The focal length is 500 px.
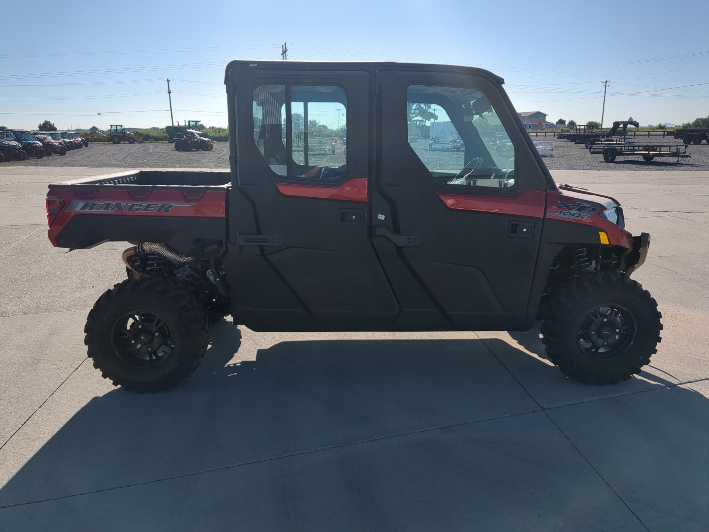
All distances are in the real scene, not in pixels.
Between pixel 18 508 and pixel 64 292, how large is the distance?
13.3 feet

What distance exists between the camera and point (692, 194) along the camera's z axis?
1455cm

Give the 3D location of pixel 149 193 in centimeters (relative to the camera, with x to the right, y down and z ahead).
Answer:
(-150, -53, 366)

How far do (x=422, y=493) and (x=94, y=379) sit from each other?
2805 mm

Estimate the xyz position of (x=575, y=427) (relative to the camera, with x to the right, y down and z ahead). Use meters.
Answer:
(1.50, 1.09, 3.39)

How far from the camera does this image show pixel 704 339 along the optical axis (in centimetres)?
477

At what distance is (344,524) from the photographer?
8.45 feet

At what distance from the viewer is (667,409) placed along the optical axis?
3.59 m

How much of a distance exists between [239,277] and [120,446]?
4.46 ft

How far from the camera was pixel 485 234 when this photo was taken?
11.9 ft

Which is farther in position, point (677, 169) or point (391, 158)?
point (677, 169)

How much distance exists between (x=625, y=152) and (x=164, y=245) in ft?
98.9

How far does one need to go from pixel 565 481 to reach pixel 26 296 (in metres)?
6.08

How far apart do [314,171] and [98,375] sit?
248 centimetres

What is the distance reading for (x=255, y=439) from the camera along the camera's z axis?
328 centimetres

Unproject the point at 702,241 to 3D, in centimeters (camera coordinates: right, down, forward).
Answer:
(602, -43, 866)

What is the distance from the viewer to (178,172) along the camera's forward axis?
5176mm

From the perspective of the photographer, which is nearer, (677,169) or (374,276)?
(374,276)

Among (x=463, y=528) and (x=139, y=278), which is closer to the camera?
(x=463, y=528)

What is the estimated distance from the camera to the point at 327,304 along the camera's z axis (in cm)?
381

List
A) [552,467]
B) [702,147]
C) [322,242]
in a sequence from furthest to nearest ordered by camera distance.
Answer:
[702,147] > [322,242] > [552,467]

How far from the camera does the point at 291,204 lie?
3.56 m

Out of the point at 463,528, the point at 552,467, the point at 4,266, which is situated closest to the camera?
the point at 463,528
